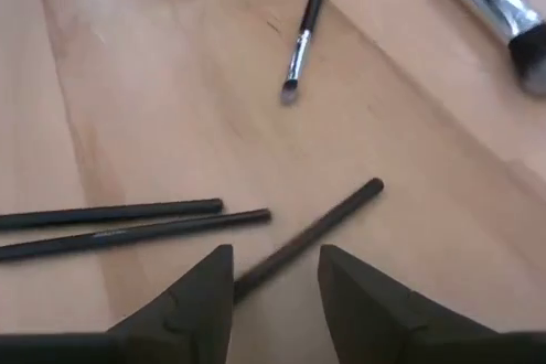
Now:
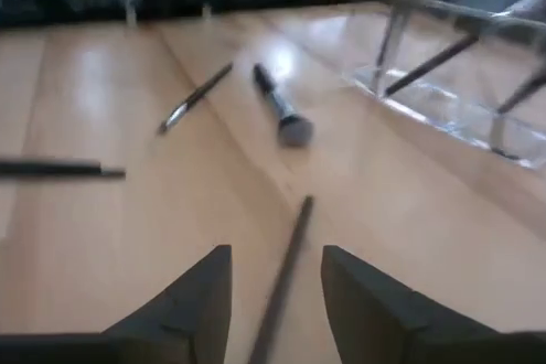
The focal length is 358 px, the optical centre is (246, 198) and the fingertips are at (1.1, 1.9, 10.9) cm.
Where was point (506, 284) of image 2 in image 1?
out of view
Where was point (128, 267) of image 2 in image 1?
out of view
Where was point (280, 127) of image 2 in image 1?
[521, 60]
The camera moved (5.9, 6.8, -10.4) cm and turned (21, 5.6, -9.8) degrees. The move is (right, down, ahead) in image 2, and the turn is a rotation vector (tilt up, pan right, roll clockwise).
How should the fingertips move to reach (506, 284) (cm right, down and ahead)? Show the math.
Match in image 1: out of view, so can't triangulate
Depth ~ 16.2 cm
Right of the camera = (x - centre x) * depth / focal length = (506 - 246) * 16.2 / 358 = 11.8 cm
Down from the camera = (y - centre y) * depth / focal length = (284 - 198) * 16.2 / 358 = 3.9 cm
From the fingertips = (right, down, depth) - fingertips = (11.8, 3.9, 16.2) - (1.1, 1.9, 10.9) = (10.7, 2.0, 5.3) cm
Would the fingertips close on that exact spot? no
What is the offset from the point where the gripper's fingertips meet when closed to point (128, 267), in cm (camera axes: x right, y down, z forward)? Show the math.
Match in image 1: out of view, so can't triangulate
Depth ~ 16.7 cm
Right of the camera = (x - centre x) * depth / focal length = (128 - 246) * 16.7 / 358 = -5.5 cm
Down from the camera = (y - centre y) * depth / focal length = (267 - 198) * 16.7 / 358 = 3.2 cm
From the fingertips = (right, down, depth) - fingertips = (-5.5, 3.2, 16.7) - (1.1, 1.9, 10.9) = (-6.6, 1.3, 5.8) cm
Would the fingertips close on that exact spot? no
